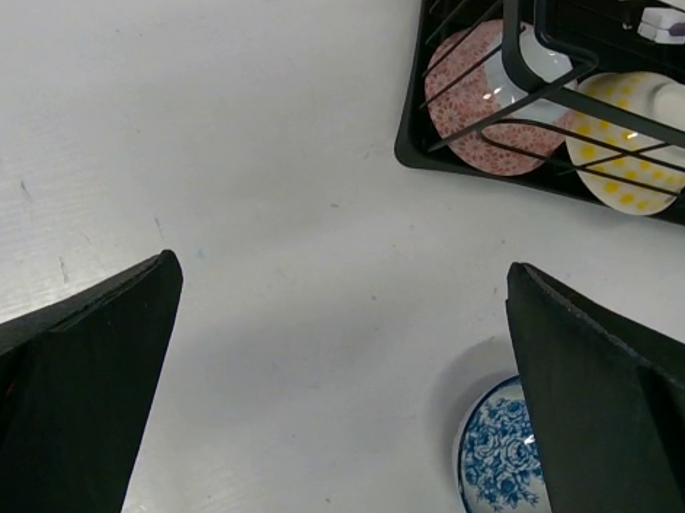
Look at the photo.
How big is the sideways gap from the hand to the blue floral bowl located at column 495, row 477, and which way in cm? 10.2 right
